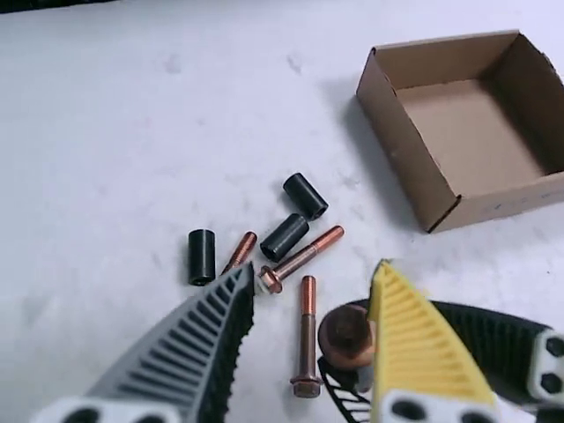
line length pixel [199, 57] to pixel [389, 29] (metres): 0.198
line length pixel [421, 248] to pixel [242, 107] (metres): 0.184
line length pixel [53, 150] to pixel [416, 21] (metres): 0.370
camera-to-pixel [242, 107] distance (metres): 0.337
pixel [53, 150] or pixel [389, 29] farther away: pixel [389, 29]
